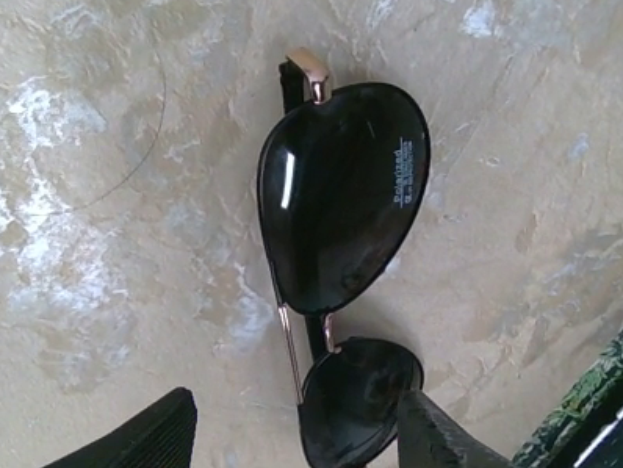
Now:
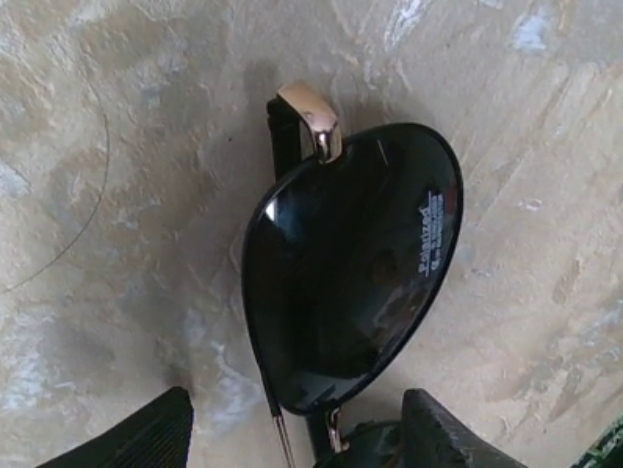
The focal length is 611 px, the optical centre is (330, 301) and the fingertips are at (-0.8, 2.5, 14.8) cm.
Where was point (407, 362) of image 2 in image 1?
[393, 294]
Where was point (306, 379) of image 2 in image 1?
[307, 287]
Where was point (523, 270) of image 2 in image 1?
[488, 219]
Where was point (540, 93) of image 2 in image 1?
[490, 69]
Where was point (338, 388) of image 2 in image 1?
[333, 299]
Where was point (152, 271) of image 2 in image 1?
[191, 198]
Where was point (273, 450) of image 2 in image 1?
[281, 369]
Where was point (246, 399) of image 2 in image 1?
[260, 318]
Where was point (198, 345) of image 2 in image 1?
[224, 264]
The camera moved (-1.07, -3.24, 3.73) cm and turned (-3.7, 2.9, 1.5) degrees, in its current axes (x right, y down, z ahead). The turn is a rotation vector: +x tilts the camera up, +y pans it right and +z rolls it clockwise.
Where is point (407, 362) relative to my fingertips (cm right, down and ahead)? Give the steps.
Same point in image 1: (393, 294)
Lens distortion: small
With the camera's turn undone = (393, 294) rotated by (3.7, -2.9, -1.5) degrees = (361, 253)
Disparity in y = 253 - 362 = -109 px
Pixels from centre = 253 - 301 = -48 px
Depth = (focal length · move down - pixels from centre · move ahead) / disparity = (611 · (-3.24) - (-48) · 3.73) / (-109) = (-1979.64 - (-179.04)) / (-109) = -1800.6 / (-109) = 16.5 cm
Right of the camera = (x - centre x) · depth / focal length = (407 - 330) · 16.5 / 611 = 2.1 cm
Down from the camera = (y - centre y) · depth / focal length = (362 - 301) · 16.5 / 611 = 1.6 cm
From the fingertips = (right, down, depth) - fingertips = (2.1, 1.6, 16.5) - (-0.8, 2.5, 14.8) = (2.9, -0.9, 1.7) cm
Would the fingertips close on that exact spot? no
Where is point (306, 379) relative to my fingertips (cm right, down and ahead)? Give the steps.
Same point in image 1: (307, 287)
Lens distortion: small
With the camera's turn undone = (307, 287) rotated by (3.7, -2.9, -1.5) degrees = (275, 248)
Disparity in y = 248 - 379 = -131 px
Pixels from centre = 248 - 301 = -53 px
Depth = (focal length · move down - pixels from centre · move ahead) / disparity = (611 · (-3.24) - (-53) · 3.73) / (-131) = (-1979.64 - (-197.69)) / (-131) = -1781.95 / (-131) = 13.6 cm
Right of the camera = (x - centre x) · depth / focal length = (306 - 330) · 13.6 / 611 = -0.5 cm
Down from the camera = (y - centre y) · depth / focal length = (379 - 301) · 13.6 / 611 = 1.7 cm
From the fingertips = (right, down, depth) - fingertips = (-0.5, 1.7, 13.6) - (-0.8, 2.5, 14.8) = (0.3, -0.8, -1.2) cm
Would the fingertips close on that exact spot? maybe
